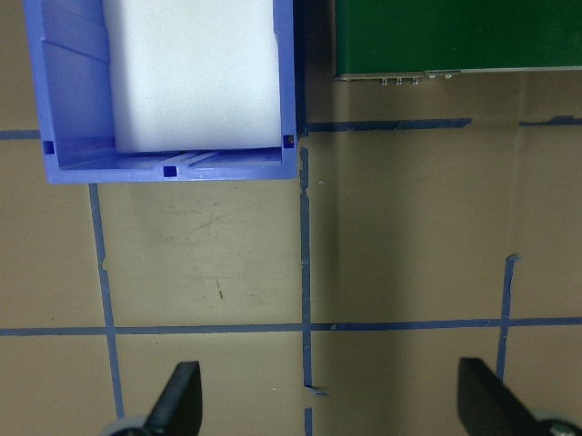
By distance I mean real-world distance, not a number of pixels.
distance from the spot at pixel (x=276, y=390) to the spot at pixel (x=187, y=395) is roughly 44.1 centimetres
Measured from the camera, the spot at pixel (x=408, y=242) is 48.6 centimetres away.
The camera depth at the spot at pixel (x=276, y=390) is 53.3 centimetres.
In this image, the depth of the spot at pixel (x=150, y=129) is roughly 42.8 centimetres.
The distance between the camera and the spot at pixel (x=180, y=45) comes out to 41.4 centimetres.
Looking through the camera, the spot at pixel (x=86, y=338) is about 52.4 centimetres away.
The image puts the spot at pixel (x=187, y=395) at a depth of 12.5 centimetres.
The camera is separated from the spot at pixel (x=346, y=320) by 51.0 centimetres.
